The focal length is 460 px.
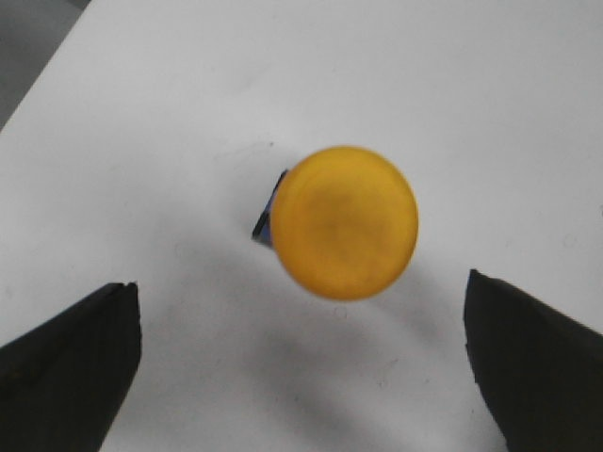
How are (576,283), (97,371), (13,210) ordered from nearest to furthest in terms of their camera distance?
1. (97,371)
2. (13,210)
3. (576,283)

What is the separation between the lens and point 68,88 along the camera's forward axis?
18.5cm

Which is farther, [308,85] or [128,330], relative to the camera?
[308,85]

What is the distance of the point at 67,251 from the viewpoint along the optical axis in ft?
0.59

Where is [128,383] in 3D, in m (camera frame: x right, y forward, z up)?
(-0.035, 0.094, -0.036)

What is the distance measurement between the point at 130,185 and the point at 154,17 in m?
0.07

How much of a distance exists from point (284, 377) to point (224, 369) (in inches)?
0.94

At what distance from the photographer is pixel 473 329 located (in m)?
0.10

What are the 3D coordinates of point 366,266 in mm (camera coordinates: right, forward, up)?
(16, 118, -16)

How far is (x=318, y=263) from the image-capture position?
0.12 m

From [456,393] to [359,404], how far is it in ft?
0.14

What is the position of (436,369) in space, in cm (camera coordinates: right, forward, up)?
(5.6, 19.5, -6.9)

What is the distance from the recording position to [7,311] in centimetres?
17.6

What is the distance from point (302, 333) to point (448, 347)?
62 mm

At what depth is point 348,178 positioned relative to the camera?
0.12m

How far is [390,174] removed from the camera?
0.12m

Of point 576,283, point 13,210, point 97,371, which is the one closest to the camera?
point 97,371

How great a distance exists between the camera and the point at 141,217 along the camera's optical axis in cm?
18.5

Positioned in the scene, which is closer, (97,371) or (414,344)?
(97,371)

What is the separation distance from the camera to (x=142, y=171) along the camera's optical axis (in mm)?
186

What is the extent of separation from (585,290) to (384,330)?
9.2cm

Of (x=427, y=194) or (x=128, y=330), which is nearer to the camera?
(x=128, y=330)

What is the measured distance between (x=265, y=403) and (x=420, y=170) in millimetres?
116
